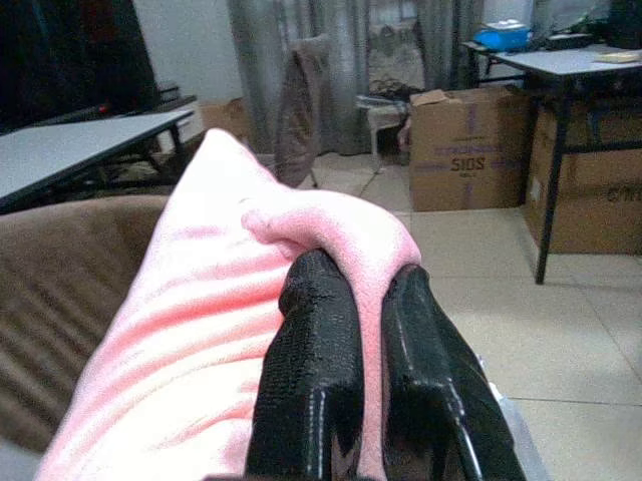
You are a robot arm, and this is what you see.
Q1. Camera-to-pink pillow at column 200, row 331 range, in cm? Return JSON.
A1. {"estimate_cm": 12.6}

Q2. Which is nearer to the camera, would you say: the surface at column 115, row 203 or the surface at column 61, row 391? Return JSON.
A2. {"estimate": "surface at column 61, row 391"}

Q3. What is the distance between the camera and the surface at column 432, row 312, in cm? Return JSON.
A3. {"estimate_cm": 7.0}

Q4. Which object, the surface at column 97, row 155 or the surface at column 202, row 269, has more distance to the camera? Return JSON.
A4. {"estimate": "surface at column 97, row 155"}

